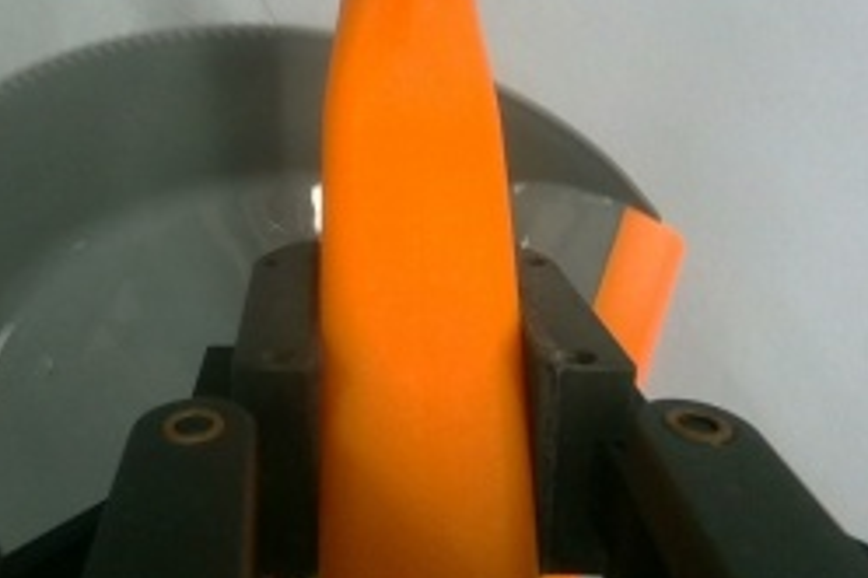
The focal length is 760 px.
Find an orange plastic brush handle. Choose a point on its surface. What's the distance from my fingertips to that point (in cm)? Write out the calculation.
Where the fingertips would meet: at (391, 306), depth ≈ 11.2 cm
Orange plastic brush handle: at (428, 488), depth ≈ 7.7 cm
Ahead = object depth - fingertip depth = 7.7 - 11.2 = -3.5 cm
Right of the fingertips ≈ 0.1 cm
Down from the fingertips ≈ 1.6 cm
Distance = sqrt(ahead^2 + right^2 + down^2) = sqrt((-3.5)^2 + 0.1^2 + 1.6^2) = 3.8 cm
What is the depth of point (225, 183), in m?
0.179
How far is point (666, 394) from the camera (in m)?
0.161
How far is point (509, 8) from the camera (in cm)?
20.0
